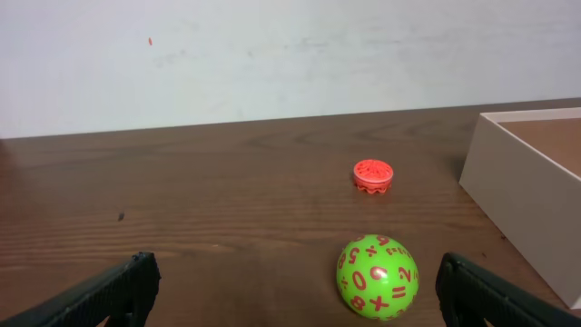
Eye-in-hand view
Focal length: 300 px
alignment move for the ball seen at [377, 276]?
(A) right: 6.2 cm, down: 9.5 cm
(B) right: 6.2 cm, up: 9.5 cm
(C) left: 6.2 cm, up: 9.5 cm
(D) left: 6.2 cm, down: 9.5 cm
A
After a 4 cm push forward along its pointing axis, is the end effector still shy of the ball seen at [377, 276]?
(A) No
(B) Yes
B
